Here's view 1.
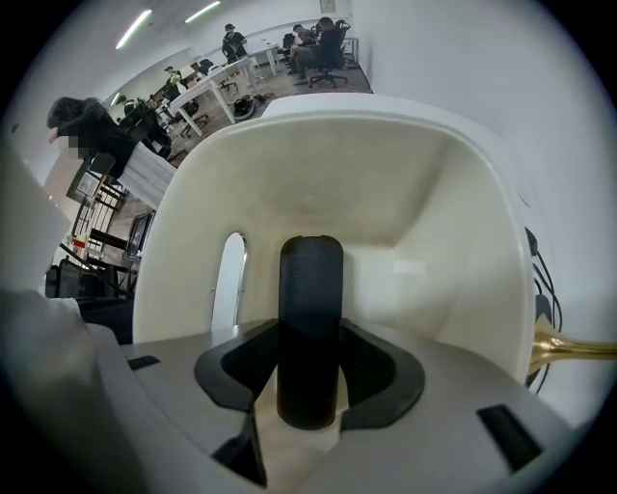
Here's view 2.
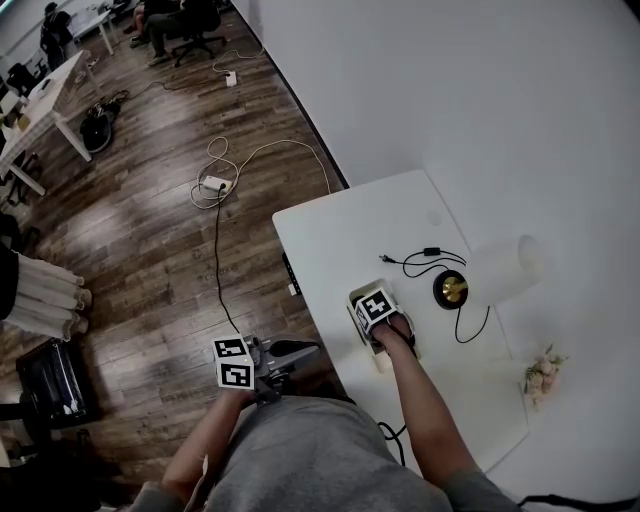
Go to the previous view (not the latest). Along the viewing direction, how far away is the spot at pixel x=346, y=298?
4.6 inches

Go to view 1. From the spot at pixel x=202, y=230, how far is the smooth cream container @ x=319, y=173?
2.7 inches

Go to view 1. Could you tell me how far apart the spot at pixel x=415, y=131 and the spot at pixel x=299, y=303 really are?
3.8 inches

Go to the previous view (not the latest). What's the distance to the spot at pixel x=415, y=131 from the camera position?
1.6 inches

